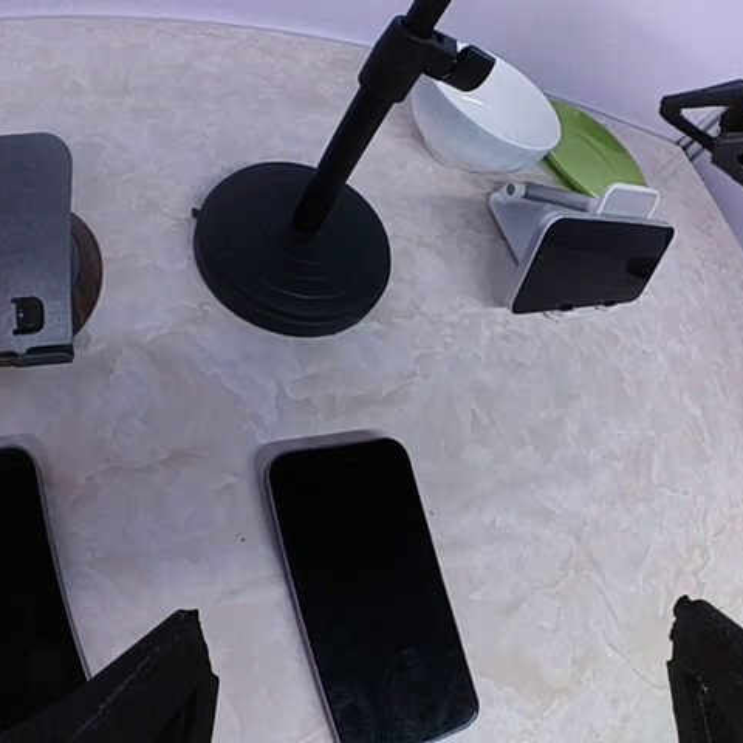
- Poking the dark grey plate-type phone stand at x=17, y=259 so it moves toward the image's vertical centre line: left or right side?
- left
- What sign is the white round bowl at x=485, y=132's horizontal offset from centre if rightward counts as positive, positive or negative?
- positive
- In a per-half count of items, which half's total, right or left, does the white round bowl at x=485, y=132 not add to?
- left
